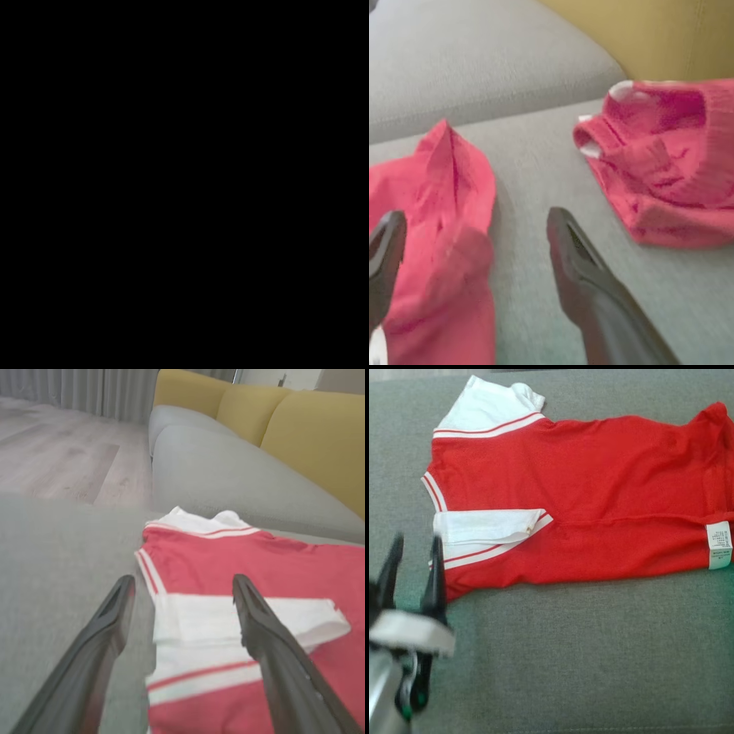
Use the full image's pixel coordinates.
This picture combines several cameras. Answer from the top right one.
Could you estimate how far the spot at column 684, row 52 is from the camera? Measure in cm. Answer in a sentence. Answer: The z-distance from the camera to the spot at column 684, row 52 is 49.2 cm.
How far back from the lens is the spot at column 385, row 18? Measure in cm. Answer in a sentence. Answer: The camera sees the spot at column 385, row 18 at a depth of 90.7 cm.
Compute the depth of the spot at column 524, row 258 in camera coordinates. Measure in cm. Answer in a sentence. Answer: From the viewpoint of this photo, the spot at column 524, row 258 is 19.2 cm away.
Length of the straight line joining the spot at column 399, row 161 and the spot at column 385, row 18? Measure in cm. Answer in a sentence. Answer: distance from the spot at column 399, row 161 to the spot at column 385, row 18 is roughly 87.7 cm
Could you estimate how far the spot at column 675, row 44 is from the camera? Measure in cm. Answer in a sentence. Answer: The spot at column 675, row 44 has a depth from the camera of 49.4 cm.
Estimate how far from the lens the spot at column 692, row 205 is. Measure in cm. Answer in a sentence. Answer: The depth of the spot at column 692, row 205 is 20.3 cm.
